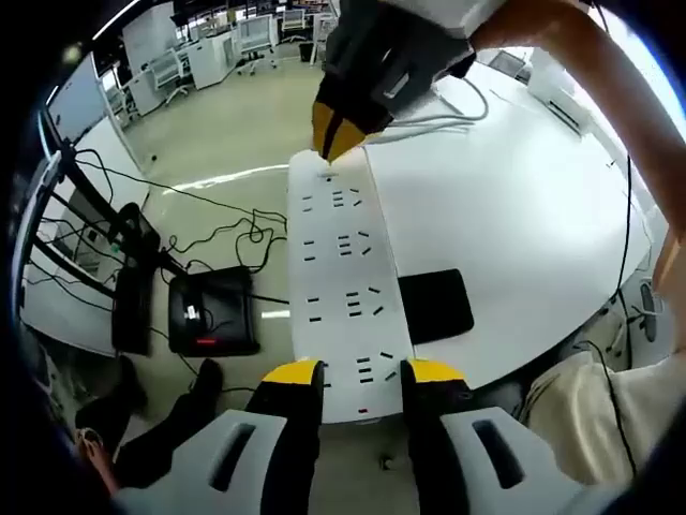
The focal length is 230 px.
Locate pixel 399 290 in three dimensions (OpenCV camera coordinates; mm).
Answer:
(26, 22, 145)

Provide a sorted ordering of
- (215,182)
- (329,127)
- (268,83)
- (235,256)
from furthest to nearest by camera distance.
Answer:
(268,83)
(215,182)
(235,256)
(329,127)

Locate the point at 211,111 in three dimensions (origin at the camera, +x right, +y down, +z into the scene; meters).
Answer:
(-1.489, -1.470, 1.548)

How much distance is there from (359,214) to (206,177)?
1.460 metres

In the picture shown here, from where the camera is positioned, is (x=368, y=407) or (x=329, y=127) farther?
(x=329, y=127)

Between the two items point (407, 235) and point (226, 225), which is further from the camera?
point (226, 225)

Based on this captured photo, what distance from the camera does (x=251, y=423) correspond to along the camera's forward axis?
0.047 metres

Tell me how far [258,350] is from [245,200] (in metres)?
0.770

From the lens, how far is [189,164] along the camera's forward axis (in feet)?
3.905

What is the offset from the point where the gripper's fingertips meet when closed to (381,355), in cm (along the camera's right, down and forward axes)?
(1.6, 0.9, 0.1)

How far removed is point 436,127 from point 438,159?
0.075 metres

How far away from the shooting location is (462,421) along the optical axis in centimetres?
5.6

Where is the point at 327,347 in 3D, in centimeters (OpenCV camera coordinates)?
(-1.9, 5.5, 12.8)

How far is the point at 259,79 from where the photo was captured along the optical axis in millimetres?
1906

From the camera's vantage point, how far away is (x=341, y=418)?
0.354 ft

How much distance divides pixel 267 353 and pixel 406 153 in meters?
0.868

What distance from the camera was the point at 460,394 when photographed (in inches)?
2.86

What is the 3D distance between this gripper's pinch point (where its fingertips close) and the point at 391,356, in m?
0.024

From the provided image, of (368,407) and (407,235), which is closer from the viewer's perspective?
(368,407)

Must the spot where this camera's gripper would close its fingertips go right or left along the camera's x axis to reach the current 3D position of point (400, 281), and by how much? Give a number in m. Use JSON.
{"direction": "right", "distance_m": 0.033}

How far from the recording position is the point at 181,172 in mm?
1156

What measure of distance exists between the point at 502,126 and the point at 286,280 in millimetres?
913

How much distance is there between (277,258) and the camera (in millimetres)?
958

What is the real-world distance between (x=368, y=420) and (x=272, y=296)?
86.0 centimetres

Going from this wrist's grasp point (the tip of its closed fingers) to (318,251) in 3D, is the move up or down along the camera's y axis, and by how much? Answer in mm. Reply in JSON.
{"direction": "up", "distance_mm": 54}

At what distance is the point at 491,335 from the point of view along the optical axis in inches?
5.88

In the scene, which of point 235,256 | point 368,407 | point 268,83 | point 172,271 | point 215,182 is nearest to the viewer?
point 368,407
